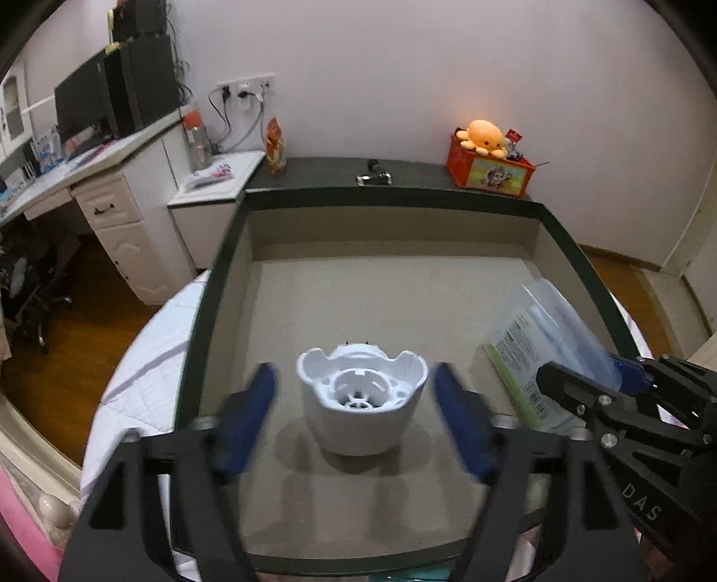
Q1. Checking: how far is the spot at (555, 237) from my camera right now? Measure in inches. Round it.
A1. 8 in.

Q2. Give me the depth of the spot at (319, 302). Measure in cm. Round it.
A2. 20 cm.

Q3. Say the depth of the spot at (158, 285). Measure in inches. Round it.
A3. 37 in.

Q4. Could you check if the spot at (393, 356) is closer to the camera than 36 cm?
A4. Yep.

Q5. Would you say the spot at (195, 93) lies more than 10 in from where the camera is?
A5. Yep.

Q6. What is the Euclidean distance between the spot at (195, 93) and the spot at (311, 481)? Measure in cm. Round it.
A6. 131 cm.

